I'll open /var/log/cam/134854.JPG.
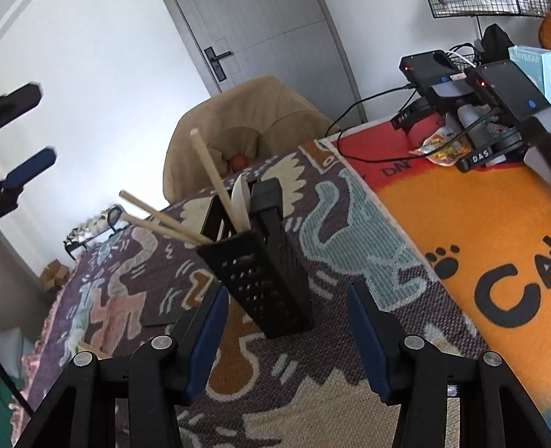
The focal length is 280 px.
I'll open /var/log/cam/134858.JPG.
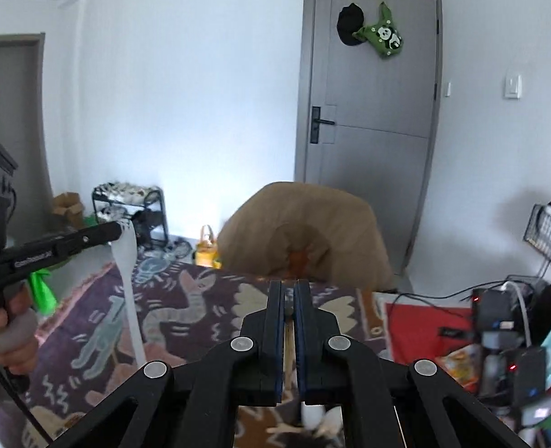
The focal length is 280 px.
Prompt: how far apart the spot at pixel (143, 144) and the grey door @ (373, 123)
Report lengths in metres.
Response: 1.584

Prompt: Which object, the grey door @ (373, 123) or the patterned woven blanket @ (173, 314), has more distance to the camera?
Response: grey door

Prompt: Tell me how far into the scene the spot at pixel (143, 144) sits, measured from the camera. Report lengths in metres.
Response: 1.846

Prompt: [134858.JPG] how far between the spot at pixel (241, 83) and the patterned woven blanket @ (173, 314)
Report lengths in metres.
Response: 1.465

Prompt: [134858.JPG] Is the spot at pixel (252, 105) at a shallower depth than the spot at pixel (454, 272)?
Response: nope

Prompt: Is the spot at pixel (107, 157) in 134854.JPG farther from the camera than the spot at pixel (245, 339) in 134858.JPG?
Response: yep

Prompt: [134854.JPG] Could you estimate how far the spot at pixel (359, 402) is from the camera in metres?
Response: 0.159

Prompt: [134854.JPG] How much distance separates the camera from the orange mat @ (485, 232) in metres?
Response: 0.222

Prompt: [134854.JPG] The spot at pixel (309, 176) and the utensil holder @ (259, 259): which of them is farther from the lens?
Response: spot at pixel (309, 176)

